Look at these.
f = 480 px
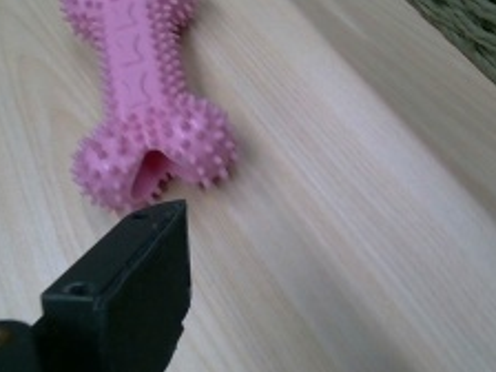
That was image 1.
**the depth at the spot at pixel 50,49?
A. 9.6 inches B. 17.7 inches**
A

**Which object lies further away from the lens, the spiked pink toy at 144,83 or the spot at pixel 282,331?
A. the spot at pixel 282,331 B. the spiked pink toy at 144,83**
B

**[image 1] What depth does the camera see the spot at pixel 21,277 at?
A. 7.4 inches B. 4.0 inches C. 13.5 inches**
A

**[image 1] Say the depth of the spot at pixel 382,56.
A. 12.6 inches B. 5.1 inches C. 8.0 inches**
C

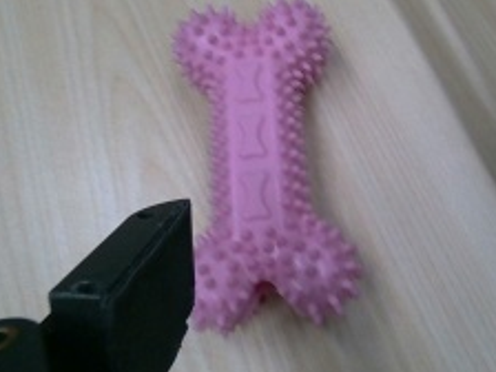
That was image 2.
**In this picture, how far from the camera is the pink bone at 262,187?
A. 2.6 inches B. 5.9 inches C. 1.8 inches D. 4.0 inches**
B

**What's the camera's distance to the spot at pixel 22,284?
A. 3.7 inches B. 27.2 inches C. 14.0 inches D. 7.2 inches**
D

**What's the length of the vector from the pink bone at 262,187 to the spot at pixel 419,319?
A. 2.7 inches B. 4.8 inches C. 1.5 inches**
A

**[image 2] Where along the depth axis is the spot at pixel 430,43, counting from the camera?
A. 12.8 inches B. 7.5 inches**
B

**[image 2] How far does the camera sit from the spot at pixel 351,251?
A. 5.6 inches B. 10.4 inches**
A

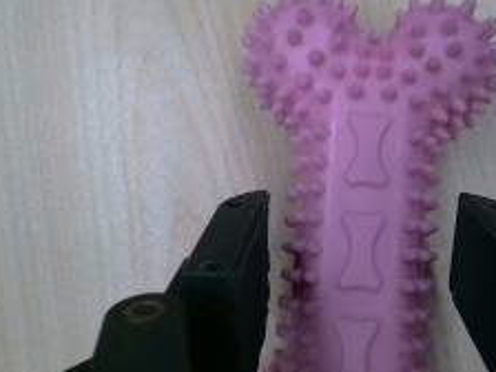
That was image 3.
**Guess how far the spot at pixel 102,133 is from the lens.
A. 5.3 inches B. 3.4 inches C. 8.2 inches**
A

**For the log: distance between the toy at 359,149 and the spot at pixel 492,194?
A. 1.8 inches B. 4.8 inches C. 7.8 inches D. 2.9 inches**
A

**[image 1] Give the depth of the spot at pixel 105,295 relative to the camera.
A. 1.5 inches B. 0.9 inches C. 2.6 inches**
C

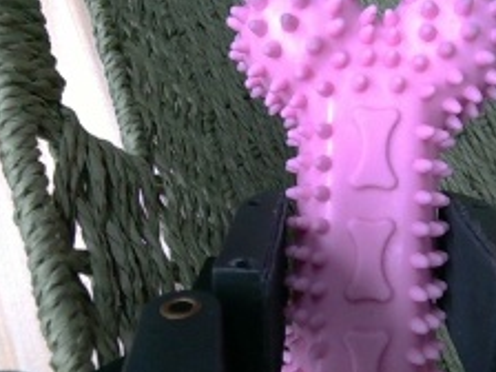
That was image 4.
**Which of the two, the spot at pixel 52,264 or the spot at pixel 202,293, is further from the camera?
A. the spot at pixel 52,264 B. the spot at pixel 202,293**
A

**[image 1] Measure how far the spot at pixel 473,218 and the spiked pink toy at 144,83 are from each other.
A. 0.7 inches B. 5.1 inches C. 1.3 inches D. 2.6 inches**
B

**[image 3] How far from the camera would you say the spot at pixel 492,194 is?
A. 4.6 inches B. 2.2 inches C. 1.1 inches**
A

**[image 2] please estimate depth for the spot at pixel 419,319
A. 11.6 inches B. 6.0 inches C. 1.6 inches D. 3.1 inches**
B

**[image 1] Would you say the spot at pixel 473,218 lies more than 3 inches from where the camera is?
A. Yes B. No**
A

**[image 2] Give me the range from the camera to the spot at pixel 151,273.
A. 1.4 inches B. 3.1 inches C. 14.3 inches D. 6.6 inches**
B

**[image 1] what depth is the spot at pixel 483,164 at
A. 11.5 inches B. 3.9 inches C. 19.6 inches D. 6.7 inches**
D

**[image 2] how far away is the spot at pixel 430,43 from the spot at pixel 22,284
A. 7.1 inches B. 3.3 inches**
A

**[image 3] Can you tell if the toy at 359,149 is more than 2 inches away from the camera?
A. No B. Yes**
B

